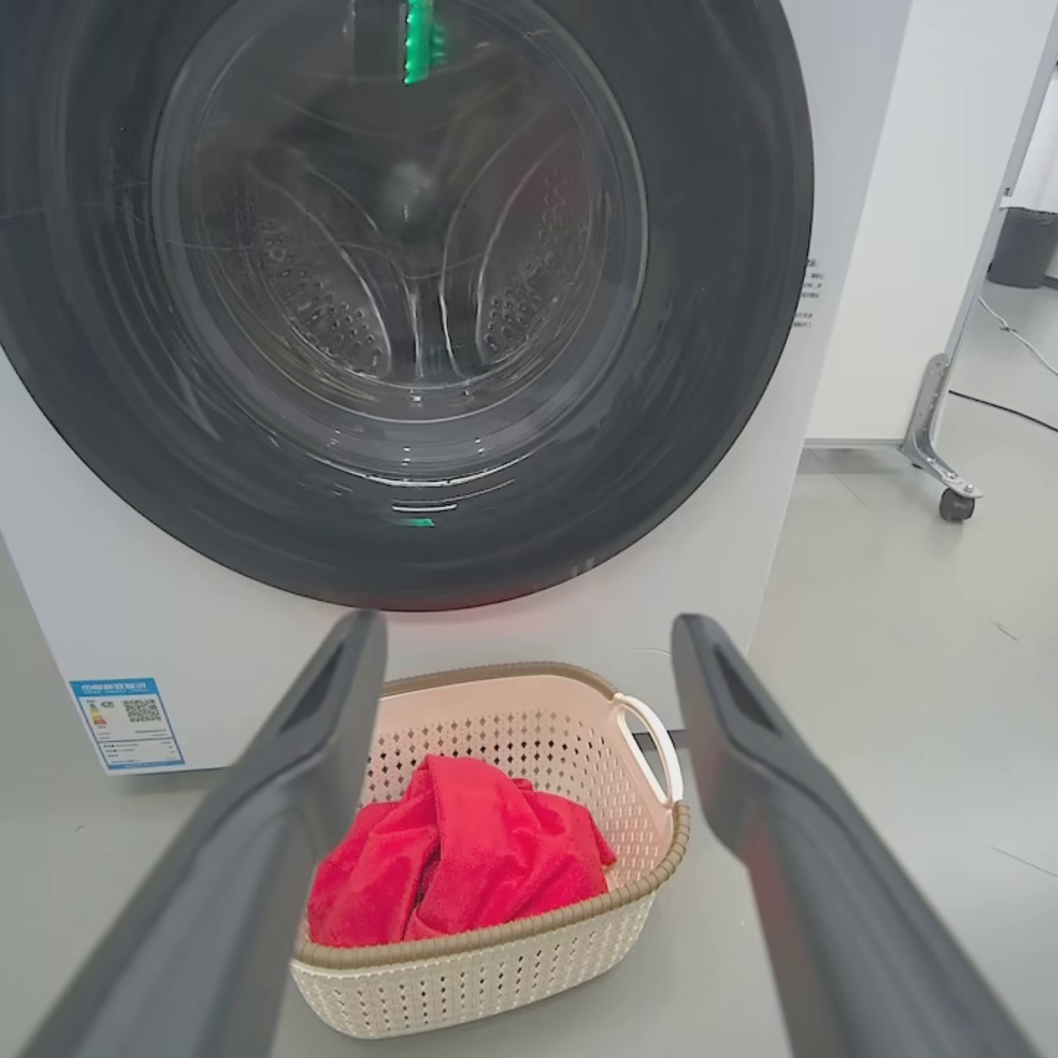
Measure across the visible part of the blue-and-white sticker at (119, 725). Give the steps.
True size ~ 6.5 cm
Edge pixels: (92, 736), (166, 709)
Size in pixels = sqrt((166 - 92)**2 + (736 - 709)**2) = 79 px
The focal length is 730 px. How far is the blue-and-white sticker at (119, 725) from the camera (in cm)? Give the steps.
Depth = focal length * true size / size in pixels = 730 * 6.5 / 79 = 60.1 cm
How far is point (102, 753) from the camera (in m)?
0.579
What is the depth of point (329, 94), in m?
0.401
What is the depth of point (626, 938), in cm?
44.5
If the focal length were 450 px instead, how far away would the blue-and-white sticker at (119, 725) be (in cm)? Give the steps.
Depth = focal length * true size / size in pixels = 450 * 6.5 / 79 = 37.0 cm
